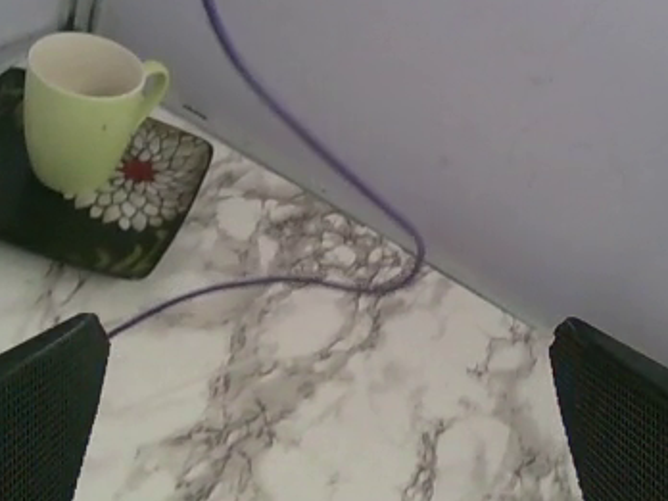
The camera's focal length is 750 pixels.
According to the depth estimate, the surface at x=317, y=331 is 0.597 meters from the camera.
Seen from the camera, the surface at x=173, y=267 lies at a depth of 0.590 meters.
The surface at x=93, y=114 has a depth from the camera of 0.527 meters.
